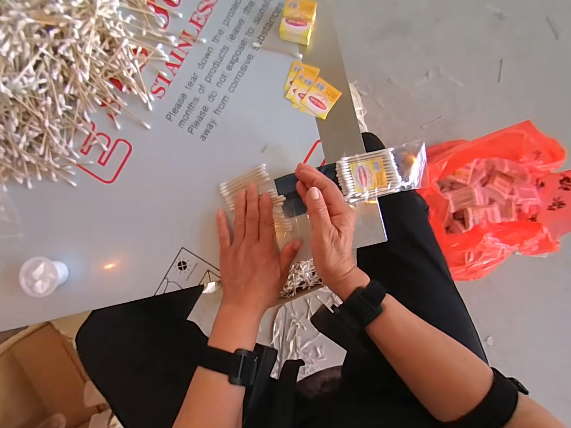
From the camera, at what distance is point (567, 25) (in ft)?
2.53

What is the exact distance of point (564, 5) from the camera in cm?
77.3

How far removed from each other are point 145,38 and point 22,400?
1.19 meters

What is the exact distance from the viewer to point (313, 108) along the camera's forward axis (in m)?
0.37

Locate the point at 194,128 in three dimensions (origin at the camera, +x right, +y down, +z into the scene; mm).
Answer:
(-131, -124, 379)

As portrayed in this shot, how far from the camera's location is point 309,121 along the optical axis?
370 millimetres

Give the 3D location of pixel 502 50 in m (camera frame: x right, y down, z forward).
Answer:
(0.651, -0.490, 0.785)

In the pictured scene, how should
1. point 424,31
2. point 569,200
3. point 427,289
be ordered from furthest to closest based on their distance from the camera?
point 424,31
point 569,200
point 427,289

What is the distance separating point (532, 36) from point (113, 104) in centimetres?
118.2

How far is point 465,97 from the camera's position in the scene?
2.630ft

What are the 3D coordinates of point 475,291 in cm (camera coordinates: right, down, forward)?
(63.6, 26.1, 87.8)

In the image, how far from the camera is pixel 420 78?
82.5 centimetres

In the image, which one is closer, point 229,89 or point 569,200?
point 229,89

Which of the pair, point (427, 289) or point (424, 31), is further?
point (424, 31)

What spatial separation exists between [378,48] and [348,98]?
650 mm

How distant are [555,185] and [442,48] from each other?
52.1 centimetres

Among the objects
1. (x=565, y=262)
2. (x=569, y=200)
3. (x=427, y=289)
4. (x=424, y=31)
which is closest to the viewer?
(x=427, y=289)

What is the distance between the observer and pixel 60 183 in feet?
1.27

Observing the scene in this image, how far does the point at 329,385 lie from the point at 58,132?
542 millimetres

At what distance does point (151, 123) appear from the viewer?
1.245 ft

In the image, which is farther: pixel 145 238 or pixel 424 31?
pixel 424 31

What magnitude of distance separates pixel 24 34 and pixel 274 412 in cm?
55.1

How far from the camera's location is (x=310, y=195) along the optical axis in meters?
0.30
